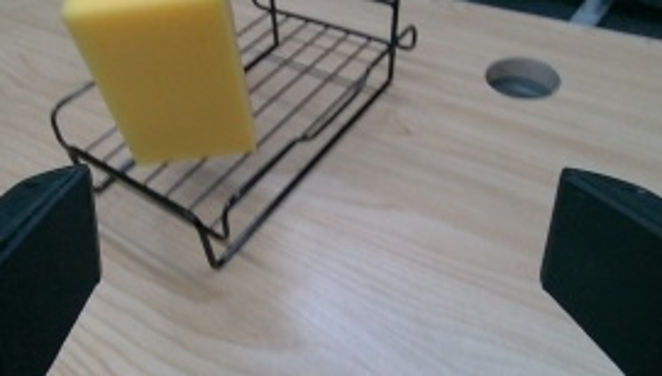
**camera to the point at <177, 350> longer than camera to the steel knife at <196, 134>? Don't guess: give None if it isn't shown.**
None

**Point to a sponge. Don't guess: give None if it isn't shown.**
<164, 59>

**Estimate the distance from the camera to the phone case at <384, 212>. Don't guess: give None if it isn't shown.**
None

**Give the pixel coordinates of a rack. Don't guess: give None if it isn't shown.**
<299, 113>

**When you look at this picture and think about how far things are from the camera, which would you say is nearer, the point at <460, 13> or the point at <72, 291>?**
The point at <72, 291>.

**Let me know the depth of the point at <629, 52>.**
Approximately 0.400 m.

